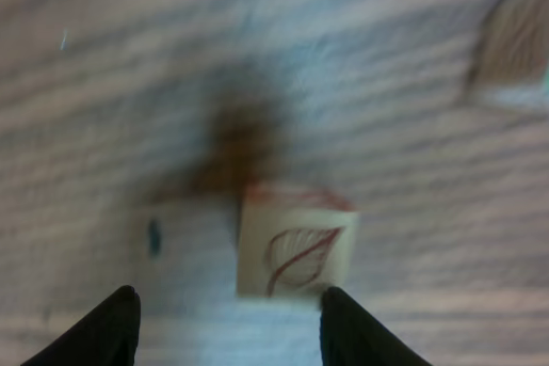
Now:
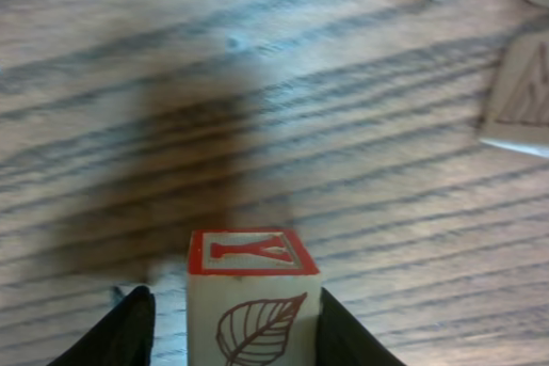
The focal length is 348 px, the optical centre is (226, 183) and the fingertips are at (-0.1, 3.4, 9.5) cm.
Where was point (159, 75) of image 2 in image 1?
[191, 43]
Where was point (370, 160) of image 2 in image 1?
[374, 112]
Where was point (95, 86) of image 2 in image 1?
[139, 54]
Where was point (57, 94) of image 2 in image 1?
[109, 61]
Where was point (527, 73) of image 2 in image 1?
[505, 31]
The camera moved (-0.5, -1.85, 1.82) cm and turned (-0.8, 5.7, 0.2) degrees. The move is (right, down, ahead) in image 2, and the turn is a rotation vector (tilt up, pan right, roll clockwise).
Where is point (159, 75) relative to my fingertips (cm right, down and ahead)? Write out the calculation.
Match in image 1: (191, 43)
Lens distortion: small
Without the rotation = (191, 43) rotated by (0.8, -5.7, -0.2) degrees = (155, 35)
Disparity in y = 35 - 75 = -40 px
Pixels from centre = 35 - 183 = -148 px
Depth = (focal length × move down - pixels from centre × move ahead) / disparity = (348 × (-1.85) - (-148) × 1.82) / (-40) = (-643.8 - (-269.36)) / (-40) = -374.44 / (-40) = 9.4 cm
Right of the camera = (x - centre x) × depth / focal length = (159 - 226) × 9.4 / 348 = -1.8 cm
Down from the camera = (y - centre y) × depth / focal length = (75 - 183) × 9.4 / 348 = -2.9 cm
Offset = (right, down, depth) - fingertips = (-1.8, -2.9, 9.4) - (-0.1, 3.4, 9.5) = (-1.7, -6.3, -0.1) cm
Between the fingers? no
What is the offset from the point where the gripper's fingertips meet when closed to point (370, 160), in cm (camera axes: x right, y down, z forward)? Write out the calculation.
Match in image 1: (374, 112)
Lens distortion: small
Without the rotation = (374, 112) rotated by (0.8, -5.7, -0.2) degrees = (335, 109)
Disparity in y = 109 - 160 = -51 px
Pixels from centre = 109 - 183 = -74 px
Depth = (focal length × move down - pixels from centre × move ahead) / disparity = (348 × (-1.85) - (-74) × 1.82) / (-51) = (-643.8 - (-134.68)) / (-51) = -509.12 / (-51) = 10.0 cm
Right of the camera = (x - centre x) × depth / focal length = (370 - 226) × 10.0 / 348 = 4.1 cm
Down from the camera = (y - centre y) × depth / focal length = (160 - 183) × 10.0 / 348 = -0.7 cm
Offset = (right, down, depth) - fingertips = (4.1, -0.7, 10.0) - (-0.1, 3.4, 9.5) = (4.2, -4.1, 0.5) cm
Between the fingers? no
